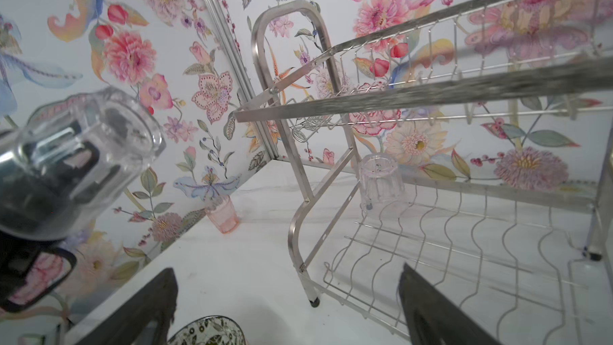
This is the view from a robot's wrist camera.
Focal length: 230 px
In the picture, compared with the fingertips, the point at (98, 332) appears lower.
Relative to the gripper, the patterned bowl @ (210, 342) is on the left.
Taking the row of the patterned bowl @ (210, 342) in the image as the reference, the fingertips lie above it.
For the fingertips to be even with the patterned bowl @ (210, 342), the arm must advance 11.3 cm.
